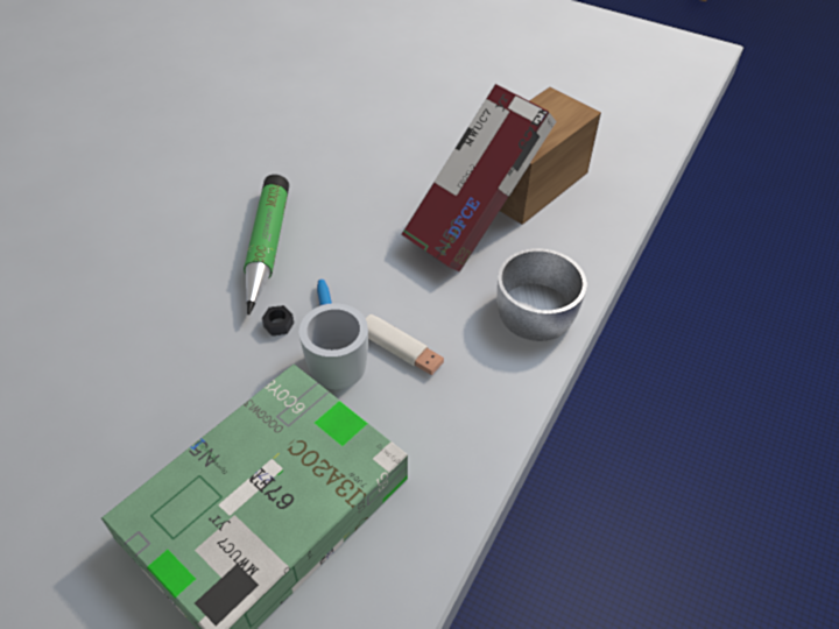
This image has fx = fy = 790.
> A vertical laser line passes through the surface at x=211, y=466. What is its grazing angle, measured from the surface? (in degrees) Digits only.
90
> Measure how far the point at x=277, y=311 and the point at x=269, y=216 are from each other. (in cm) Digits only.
7
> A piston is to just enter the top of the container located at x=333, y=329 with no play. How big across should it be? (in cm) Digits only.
3
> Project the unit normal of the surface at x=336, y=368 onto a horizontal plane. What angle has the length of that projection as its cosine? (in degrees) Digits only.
3
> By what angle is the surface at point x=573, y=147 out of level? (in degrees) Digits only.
90
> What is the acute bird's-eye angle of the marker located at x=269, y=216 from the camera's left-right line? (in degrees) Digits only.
89
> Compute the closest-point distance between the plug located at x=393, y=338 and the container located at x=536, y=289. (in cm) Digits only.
5
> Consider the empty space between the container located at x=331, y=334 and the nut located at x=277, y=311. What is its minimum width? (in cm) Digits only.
2
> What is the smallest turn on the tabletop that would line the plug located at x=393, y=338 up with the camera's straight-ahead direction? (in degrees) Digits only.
54
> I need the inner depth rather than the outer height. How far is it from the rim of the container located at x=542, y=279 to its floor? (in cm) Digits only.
3
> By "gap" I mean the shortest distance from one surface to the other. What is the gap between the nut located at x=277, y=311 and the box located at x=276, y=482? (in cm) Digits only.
4
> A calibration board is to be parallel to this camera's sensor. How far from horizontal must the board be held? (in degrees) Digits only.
40
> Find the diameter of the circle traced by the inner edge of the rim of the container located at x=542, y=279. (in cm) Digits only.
5
